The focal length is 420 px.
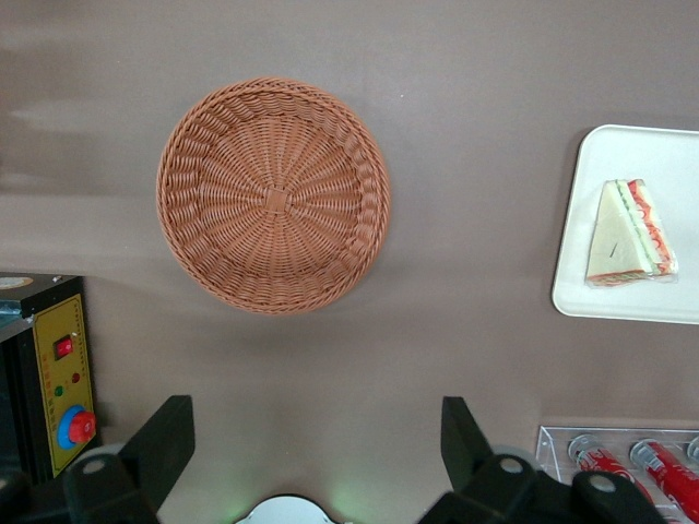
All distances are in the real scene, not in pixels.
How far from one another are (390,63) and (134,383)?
594 mm

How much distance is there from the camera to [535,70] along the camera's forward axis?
54.1 centimetres

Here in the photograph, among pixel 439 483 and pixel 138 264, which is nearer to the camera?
pixel 138 264

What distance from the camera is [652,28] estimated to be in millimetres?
530

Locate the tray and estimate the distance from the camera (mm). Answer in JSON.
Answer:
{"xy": [677, 152], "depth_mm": 565}

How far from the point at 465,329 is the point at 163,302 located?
44.6 centimetres

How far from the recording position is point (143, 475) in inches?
4.47

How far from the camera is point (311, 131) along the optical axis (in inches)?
21.57

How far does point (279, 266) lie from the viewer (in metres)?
0.590

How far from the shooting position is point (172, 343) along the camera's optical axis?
24.91 inches

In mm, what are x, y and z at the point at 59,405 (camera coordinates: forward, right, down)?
(557, -388, 183)

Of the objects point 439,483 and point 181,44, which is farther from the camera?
point 439,483

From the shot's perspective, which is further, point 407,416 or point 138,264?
point 407,416

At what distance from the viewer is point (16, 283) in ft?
1.802

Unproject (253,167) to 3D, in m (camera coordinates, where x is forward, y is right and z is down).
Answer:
(0.560, -0.130, -0.133)

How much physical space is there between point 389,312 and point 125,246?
0.389 meters

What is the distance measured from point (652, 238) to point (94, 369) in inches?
31.17

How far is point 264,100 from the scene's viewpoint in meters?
0.515
